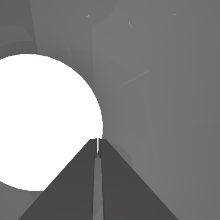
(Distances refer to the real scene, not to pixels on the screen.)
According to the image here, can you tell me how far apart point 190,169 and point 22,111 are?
198 millimetres

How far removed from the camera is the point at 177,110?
19.5 cm

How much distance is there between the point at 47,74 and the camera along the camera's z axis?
169mm

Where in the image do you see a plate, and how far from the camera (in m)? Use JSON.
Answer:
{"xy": [29, 119], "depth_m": 0.185}

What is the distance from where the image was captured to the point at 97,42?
0.179 metres

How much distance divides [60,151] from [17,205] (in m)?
0.092

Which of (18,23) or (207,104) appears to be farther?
(207,104)

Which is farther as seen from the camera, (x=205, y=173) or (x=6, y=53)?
(x=205, y=173)

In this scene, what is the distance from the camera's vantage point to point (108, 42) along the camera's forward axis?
17.9 centimetres

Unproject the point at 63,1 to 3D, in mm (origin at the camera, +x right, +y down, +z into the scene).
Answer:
(-46, -107, 171)

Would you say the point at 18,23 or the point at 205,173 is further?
the point at 205,173

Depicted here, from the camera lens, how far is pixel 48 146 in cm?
19.1

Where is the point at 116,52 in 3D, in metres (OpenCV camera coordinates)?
(0.006, -0.059, 0.182)

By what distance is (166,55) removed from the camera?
185 millimetres

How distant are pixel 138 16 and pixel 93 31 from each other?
0.047 meters

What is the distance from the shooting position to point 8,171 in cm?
18.1

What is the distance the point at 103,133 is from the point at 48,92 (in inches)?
2.92

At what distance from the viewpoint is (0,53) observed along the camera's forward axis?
0.176 meters
